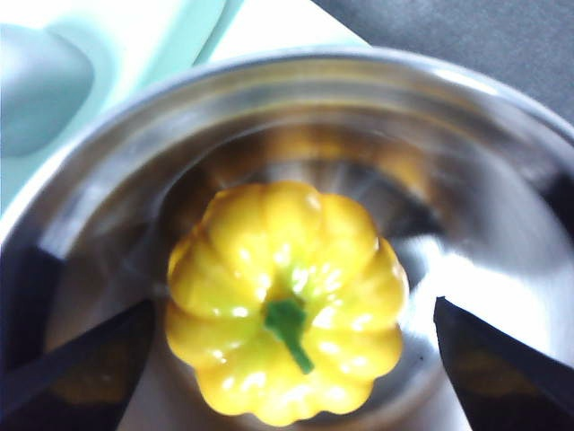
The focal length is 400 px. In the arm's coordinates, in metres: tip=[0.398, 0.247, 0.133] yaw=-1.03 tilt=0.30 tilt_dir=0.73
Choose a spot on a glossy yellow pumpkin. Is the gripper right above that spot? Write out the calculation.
Glossy yellow pumpkin: pixel (285, 349)
Going straight down, the gripper lands at: (297, 311)
Error right in the image ≈ -0.002 m
Error up in the image ≈ -0.008 m
Image right, in the arm's axes = (cos(yaw), sin(yaw)) = (cos(-1.03), sin(-1.03)) = (0.515, -0.857)
Image up, in the arm's axes = (-sin(yaw), cos(yaw)) = (0.857, 0.515)
Move = error right · image right + error up · image up = -0.002 · (0.515, -0.857) + (-0.008) · (0.857, 0.515) = (-0.008, -0.002) m
Goal = tip + move = (0.398, 0.247) + (-0.008, -0.002) = (0.390, 0.245) m
Distance to move = √((-0.008)² + (-0.002)²) = 0.008 m
Lined up (within 0.02 m)? 0.008 < 0.02, so yes
